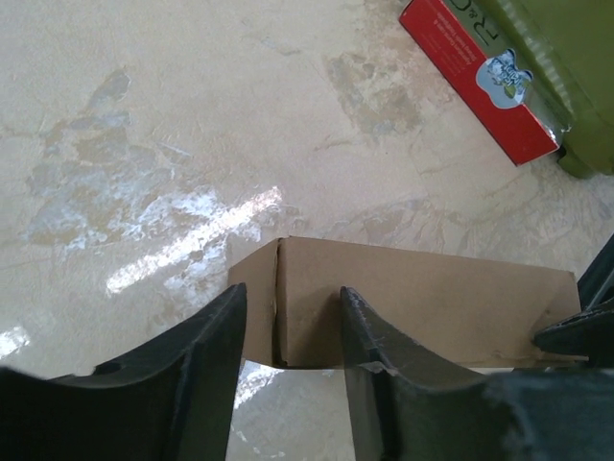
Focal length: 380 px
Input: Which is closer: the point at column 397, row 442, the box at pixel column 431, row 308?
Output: The point at column 397, row 442.
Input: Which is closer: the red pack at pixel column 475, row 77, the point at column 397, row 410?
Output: The point at column 397, row 410.
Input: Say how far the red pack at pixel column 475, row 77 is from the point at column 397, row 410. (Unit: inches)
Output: Approx. 13.9 in.
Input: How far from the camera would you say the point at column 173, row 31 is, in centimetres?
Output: Approx. 25.2 cm.
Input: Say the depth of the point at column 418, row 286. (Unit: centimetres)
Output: Approx. 17.1 cm.
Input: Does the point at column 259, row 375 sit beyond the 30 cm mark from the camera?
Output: No.
